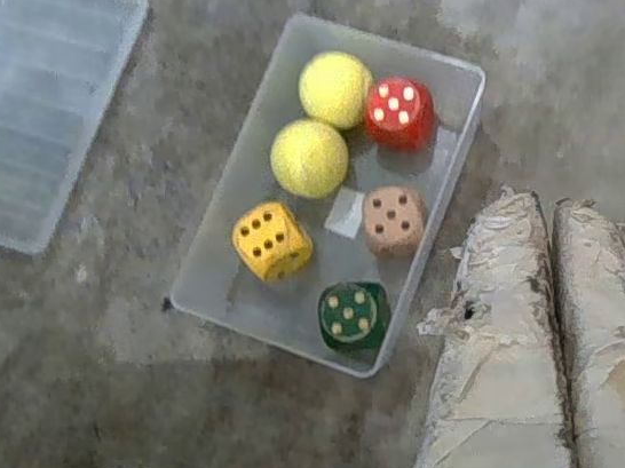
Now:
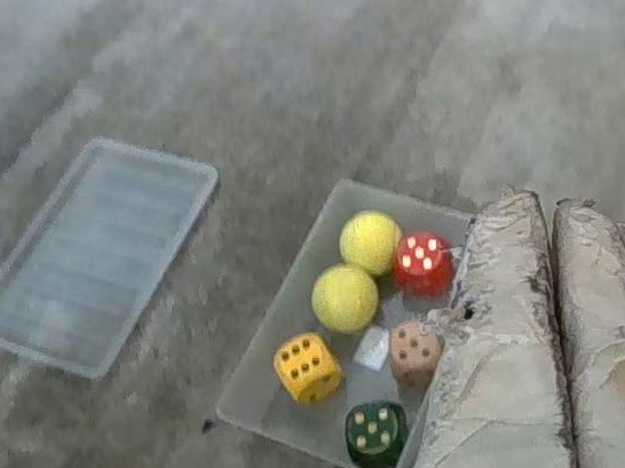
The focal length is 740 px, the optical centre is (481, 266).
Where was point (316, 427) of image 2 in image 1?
[287, 305]
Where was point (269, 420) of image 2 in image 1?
[235, 298]
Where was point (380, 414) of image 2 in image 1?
[356, 297]
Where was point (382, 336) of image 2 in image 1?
[355, 201]
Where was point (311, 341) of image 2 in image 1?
[273, 213]
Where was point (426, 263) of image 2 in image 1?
[402, 116]
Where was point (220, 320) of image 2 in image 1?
[169, 183]
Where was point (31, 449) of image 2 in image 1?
out of view
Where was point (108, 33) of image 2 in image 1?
out of view
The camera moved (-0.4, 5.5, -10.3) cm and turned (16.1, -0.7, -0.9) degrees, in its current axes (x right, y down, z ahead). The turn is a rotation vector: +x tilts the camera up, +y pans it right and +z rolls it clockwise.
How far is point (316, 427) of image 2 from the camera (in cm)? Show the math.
Match in image 1: (287, 305)
Lens distortion: small
Without the rotation = (287, 305) rotated by (-16.1, 0.7, 0.9) degrees = (284, 519)
Disparity in y = 519 − 427 = 92 px
Pixels from centre = 519 − 266 = 253 px
Depth = (focal length × move down − pixels from centre × move ahead) ÷ disparity = (740 × 5.5 − 253 × (-10.3)) ÷ 92 = (4070 − (-2605.9)) ÷ 92 = 6675.9 ÷ 92 = 72.6 cm
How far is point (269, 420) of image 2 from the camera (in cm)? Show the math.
Match in image 1: (235, 298)
Lens distortion: small
Without the rotation = (235, 298) rotated by (-16.1, 0.7, 0.9) degrees = (230, 510)
Disparity in y = 510 − 420 = 90 px
Pixels from centre = 510 − 266 = 244 px
Depth = (focal length × move down − pixels from centre × move ahead) ÷ disparity = (740 × 5.5 − 244 × (-10.3)) ÷ 90 = (4070 − (-2513.2)) ÷ 90 = 6583.2 ÷ 90 = 73.1 cm
